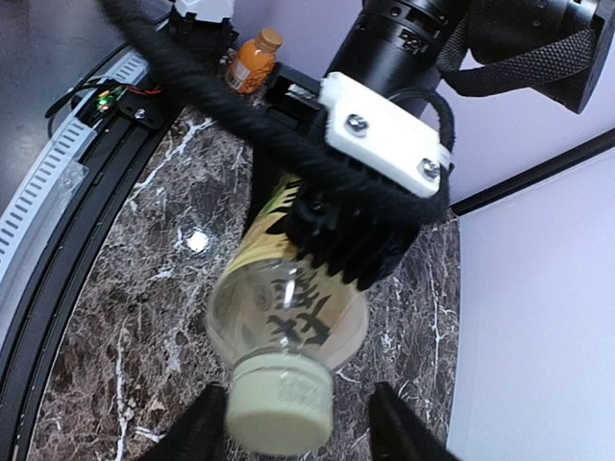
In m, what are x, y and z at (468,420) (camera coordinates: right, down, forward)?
(0.361, 0.401, 0.557)

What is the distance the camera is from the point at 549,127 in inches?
22.15

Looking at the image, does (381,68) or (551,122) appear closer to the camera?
(381,68)

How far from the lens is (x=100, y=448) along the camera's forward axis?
2.03 inches

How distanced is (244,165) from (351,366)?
34.7 centimetres

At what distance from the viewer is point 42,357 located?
256 millimetres

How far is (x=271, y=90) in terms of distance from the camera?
5.36 inches

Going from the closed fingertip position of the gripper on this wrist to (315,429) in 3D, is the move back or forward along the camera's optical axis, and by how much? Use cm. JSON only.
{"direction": "back", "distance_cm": 1.9}

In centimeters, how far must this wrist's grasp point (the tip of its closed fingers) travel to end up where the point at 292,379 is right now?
1.9

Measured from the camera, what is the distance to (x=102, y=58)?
392mm

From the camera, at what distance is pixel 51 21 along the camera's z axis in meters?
0.349

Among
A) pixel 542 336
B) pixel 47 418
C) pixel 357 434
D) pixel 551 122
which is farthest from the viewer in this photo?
pixel 551 122

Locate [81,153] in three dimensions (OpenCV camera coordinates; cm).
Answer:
(-27.2, -9.8, 34.3)

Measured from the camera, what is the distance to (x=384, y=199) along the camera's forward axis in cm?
7.3

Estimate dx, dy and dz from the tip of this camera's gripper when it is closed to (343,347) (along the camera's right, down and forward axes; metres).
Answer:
(0.014, -0.014, 0.008)

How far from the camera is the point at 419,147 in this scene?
0.310 feet

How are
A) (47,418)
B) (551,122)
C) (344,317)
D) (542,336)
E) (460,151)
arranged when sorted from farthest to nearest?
(460,151)
(551,122)
(542,336)
(47,418)
(344,317)

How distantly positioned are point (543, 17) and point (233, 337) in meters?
0.165

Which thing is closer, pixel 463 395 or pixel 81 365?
pixel 81 365

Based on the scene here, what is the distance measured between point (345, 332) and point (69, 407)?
13.21 inches

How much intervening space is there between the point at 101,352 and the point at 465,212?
893mm

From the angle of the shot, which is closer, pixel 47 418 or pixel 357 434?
pixel 47 418

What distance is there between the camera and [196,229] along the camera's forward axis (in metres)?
0.409

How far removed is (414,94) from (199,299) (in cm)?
33.5

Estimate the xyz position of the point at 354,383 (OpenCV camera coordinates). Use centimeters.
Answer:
(8.6, 23.5, 46.8)

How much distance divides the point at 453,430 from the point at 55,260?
1.263 ft

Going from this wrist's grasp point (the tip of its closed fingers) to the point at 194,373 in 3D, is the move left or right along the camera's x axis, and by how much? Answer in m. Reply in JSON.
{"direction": "left", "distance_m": 0.122}
